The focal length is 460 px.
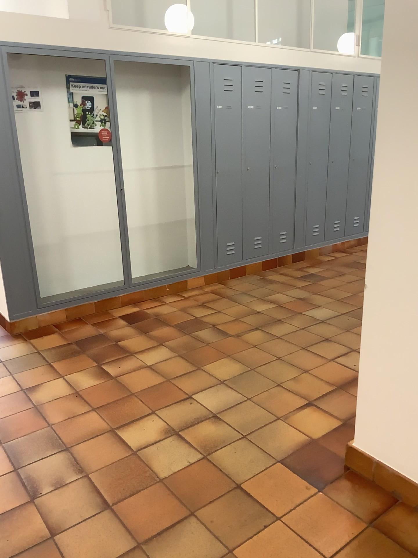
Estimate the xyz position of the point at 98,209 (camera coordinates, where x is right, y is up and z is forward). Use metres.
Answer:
(-1.05, 0.61, 4.41)

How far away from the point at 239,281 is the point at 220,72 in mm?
2079

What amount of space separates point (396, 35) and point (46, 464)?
2.36 m

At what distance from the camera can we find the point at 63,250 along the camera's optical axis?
430 centimetres

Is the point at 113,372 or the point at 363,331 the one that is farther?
the point at 113,372

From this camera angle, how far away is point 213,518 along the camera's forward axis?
1875mm

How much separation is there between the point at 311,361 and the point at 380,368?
123cm

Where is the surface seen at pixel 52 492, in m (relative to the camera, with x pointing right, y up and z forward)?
(-0.69, -0.97, 2.05)

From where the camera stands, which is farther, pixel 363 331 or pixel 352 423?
pixel 352 423

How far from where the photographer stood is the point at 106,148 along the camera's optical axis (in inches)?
169

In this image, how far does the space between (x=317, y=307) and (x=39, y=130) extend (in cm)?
285

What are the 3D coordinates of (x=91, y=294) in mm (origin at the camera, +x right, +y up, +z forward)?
(-1109, -203, 4395)

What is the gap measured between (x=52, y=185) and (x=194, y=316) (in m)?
1.71

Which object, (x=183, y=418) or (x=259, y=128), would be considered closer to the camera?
(x=183, y=418)

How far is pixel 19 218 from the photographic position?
11.9ft

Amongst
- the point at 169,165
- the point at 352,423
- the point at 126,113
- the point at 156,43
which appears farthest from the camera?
the point at 169,165

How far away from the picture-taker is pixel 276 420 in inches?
99.1

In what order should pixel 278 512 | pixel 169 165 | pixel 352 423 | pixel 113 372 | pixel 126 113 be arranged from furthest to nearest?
pixel 169 165
pixel 126 113
pixel 113 372
pixel 352 423
pixel 278 512

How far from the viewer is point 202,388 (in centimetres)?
287

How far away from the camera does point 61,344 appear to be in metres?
3.51

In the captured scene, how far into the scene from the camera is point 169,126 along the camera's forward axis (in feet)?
15.4

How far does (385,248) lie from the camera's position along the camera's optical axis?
5.87 feet

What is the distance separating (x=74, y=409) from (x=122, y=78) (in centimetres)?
299
